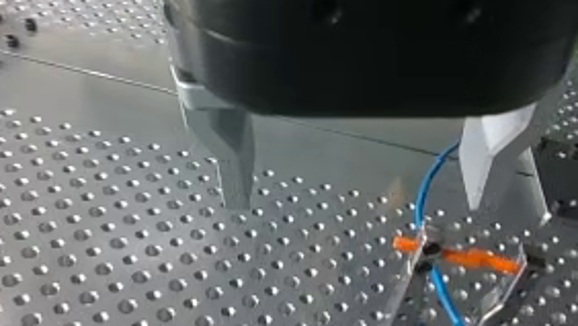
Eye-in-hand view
Q: Which sits further from the lens, pixel (156, 320) or pixel (285, 220)?
A: Probably pixel (285, 220).
Q: Give me the direct distance from pixel (285, 220) to pixel (83, 99). (in inches)
A: approx 7.0 inches
Q: Of pixel (253, 232) and pixel (83, 99), which lies nearer to the camera?
A: Pixel (253, 232), I think.
Q: Along the viewing direction, how far away is pixel (132, 107)? (in inches)
A: Around 18.0 inches.
